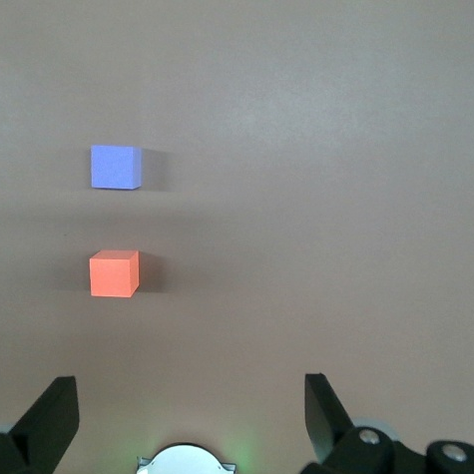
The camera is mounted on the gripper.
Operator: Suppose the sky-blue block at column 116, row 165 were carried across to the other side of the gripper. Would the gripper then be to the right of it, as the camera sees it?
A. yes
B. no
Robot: B
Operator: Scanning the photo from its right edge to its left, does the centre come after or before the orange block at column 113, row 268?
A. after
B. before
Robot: B
